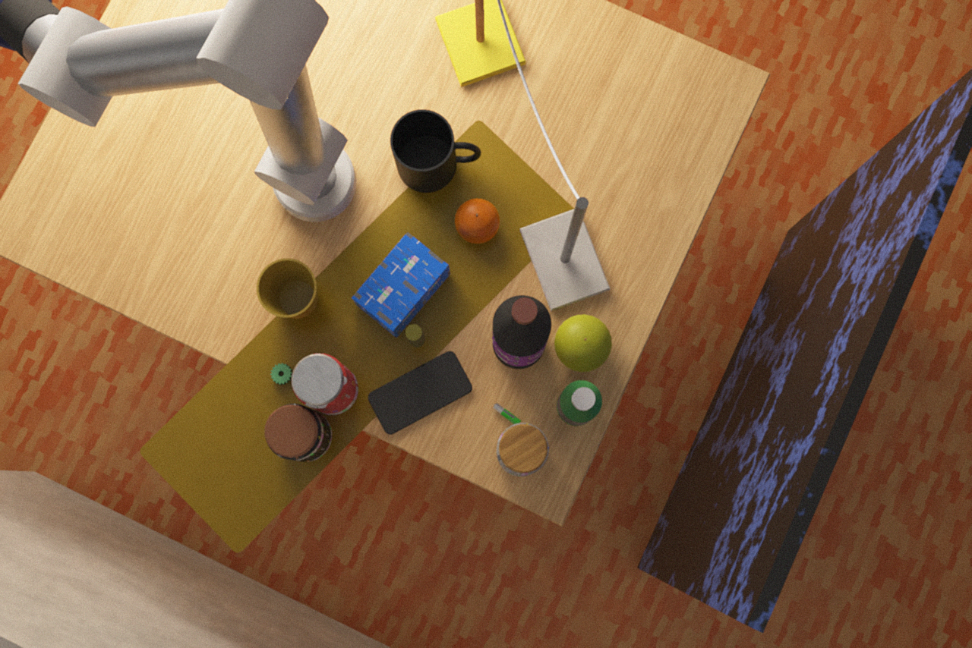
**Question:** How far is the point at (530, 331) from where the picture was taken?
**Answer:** 1.41 meters.

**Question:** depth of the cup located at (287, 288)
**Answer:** 1.65 meters.

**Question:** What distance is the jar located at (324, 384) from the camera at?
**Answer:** 1.48 meters.

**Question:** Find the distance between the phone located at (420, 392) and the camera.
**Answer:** 1.62 meters.

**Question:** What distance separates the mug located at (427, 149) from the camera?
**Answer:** 1.68 meters.

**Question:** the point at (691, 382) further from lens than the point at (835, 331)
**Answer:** Yes.

